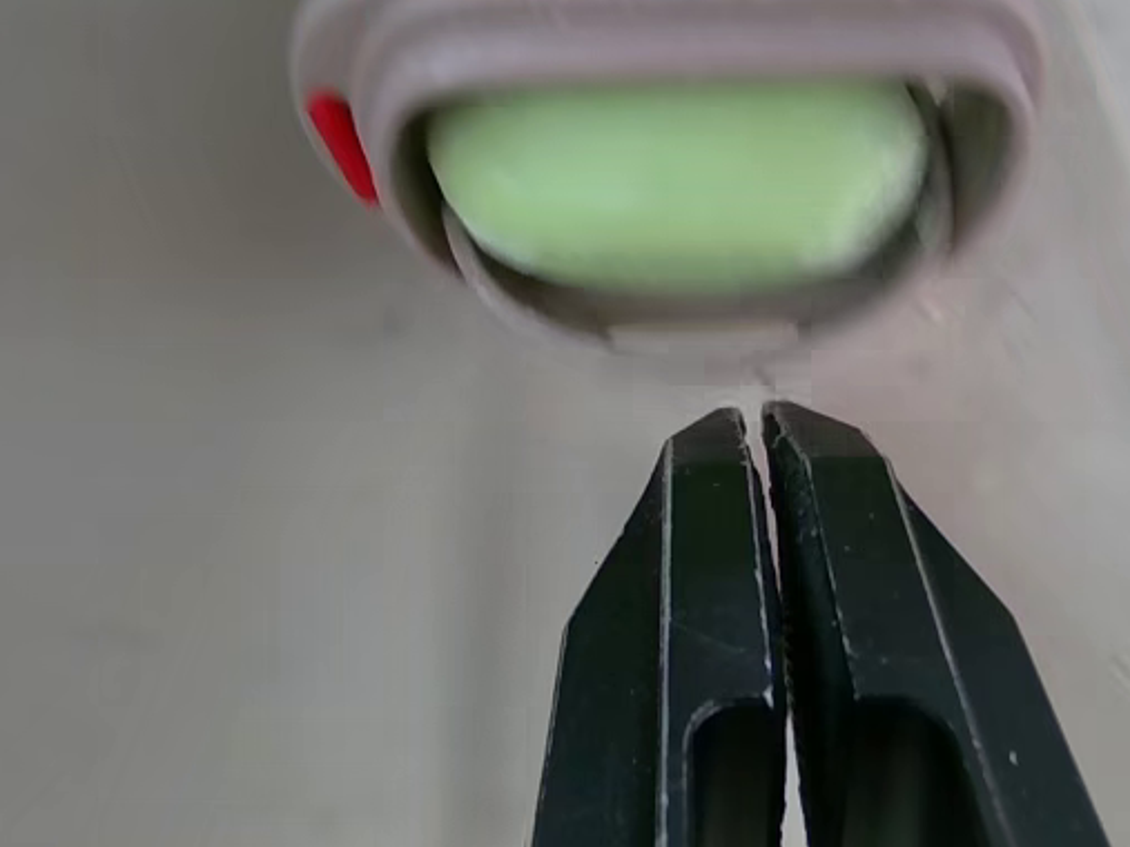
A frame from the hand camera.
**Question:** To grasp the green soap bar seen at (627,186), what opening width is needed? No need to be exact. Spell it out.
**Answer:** eighteen millimetres

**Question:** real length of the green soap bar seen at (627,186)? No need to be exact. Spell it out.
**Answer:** forty-four millimetres

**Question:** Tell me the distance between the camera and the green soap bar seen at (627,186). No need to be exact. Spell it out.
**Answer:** seventy-six millimetres

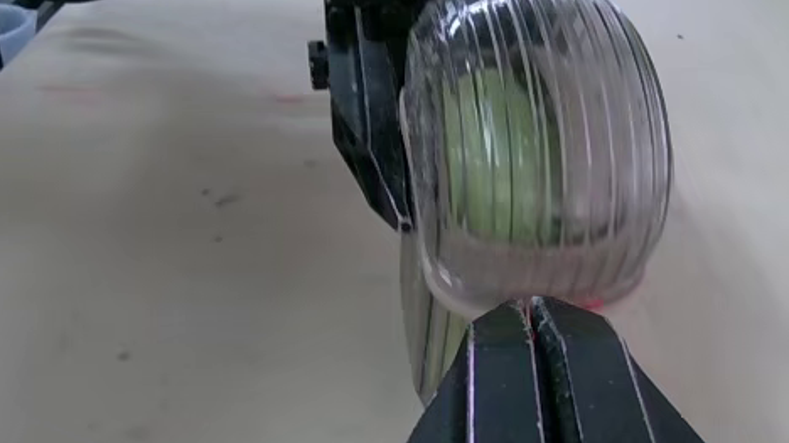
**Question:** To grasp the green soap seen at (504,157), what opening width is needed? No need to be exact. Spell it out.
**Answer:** twenty-one millimetres

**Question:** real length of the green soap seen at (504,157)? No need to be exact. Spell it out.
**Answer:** thirty-two millimetres

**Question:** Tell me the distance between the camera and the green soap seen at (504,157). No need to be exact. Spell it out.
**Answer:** one hundred twenty-one millimetres

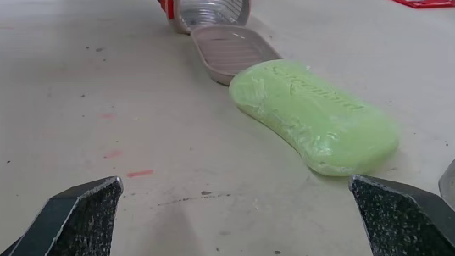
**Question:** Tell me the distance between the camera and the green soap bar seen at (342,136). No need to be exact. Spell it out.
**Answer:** one hundred forty-six millimetres

